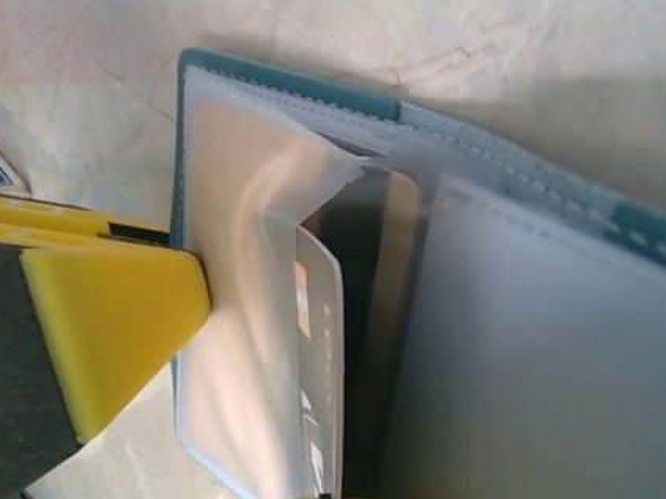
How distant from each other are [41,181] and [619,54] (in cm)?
20.7

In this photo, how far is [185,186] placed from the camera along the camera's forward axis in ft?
0.446

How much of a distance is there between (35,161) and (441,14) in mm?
183

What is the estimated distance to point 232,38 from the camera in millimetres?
127

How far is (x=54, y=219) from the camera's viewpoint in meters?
0.141

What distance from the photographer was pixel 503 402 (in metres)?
0.086

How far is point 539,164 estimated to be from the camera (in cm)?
8.1

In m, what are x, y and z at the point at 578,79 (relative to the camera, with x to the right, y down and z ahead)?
(0.030, -0.021, 0.078)

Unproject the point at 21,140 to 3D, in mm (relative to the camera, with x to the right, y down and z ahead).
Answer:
(-116, -40, 233)

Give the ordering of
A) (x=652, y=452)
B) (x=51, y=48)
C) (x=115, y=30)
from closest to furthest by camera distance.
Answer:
1. (x=652, y=452)
2. (x=115, y=30)
3. (x=51, y=48)

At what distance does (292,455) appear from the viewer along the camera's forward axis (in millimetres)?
125

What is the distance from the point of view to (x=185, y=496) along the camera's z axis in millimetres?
195

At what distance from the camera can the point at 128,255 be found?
0.115 m

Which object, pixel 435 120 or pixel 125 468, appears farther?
pixel 125 468

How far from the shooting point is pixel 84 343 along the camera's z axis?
0.105 m

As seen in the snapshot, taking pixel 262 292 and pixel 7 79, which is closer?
pixel 262 292

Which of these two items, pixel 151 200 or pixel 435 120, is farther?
pixel 151 200

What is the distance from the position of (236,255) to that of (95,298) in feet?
0.098

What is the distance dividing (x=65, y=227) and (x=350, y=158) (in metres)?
0.077

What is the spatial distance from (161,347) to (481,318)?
6.5 centimetres

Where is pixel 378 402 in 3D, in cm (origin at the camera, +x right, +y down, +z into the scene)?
(0.8, 2.6, 10.4)

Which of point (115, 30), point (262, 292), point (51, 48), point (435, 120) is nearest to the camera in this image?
point (435, 120)

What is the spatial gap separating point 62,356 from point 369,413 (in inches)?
2.10
